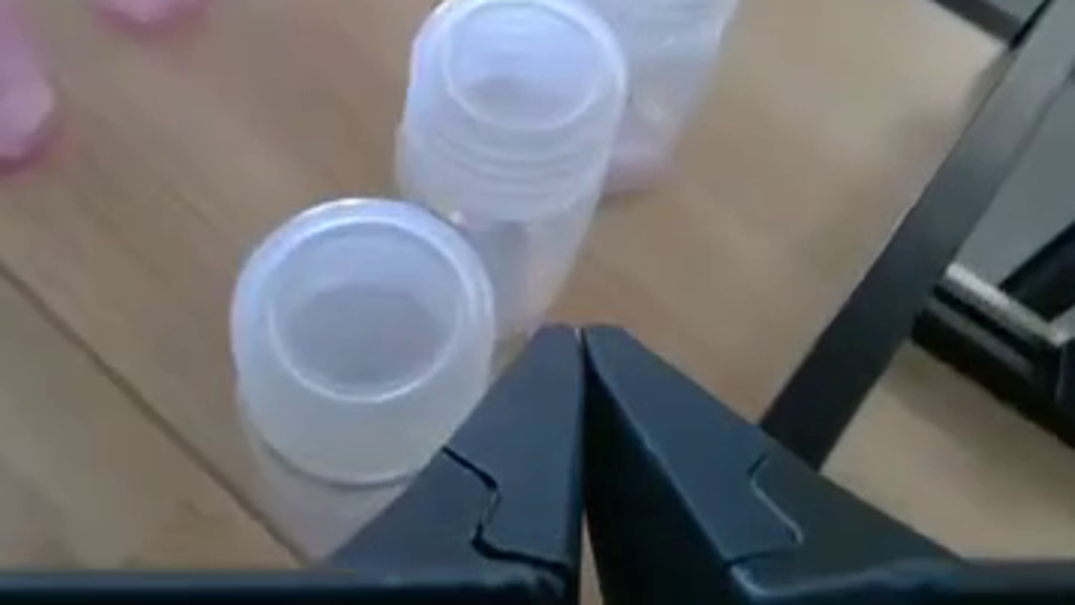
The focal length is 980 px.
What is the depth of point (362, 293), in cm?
12.9
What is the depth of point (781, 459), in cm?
7.1
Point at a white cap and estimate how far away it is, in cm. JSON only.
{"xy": [362, 302], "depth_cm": 12.9}
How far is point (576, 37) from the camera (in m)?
0.144
